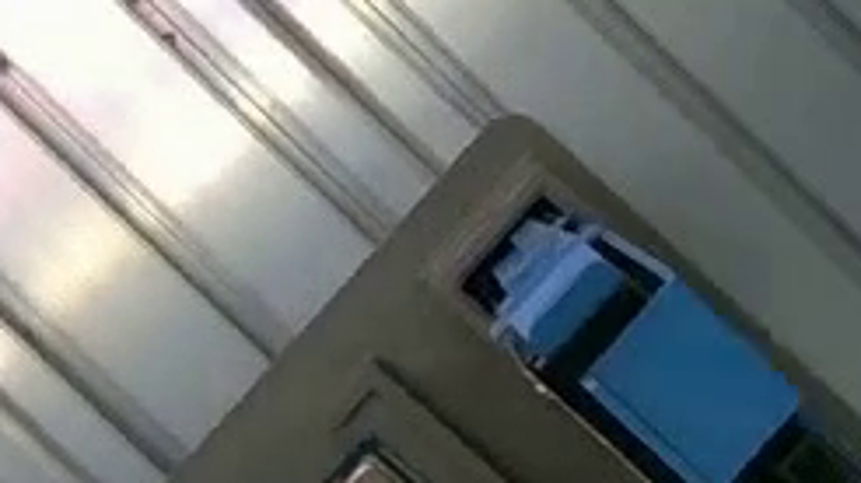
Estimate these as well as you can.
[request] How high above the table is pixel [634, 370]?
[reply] 0.160m
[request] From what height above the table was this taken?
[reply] 0.360m
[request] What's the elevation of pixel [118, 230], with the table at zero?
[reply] 0.000m
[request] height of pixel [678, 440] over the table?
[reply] 0.161m
